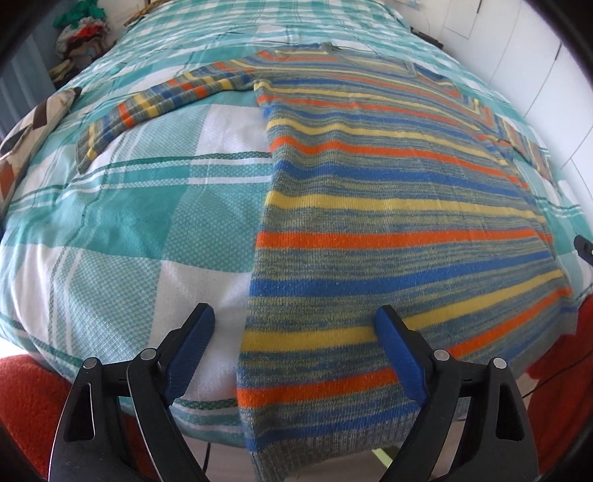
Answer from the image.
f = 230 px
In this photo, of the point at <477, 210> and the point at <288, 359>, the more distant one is the point at <477, 210>.
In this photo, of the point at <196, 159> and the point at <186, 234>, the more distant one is the point at <196, 159>.
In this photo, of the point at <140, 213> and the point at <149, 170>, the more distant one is the point at <149, 170>.
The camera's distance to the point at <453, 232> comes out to 5.3 inches.
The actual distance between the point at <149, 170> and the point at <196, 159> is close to 1.7 inches.
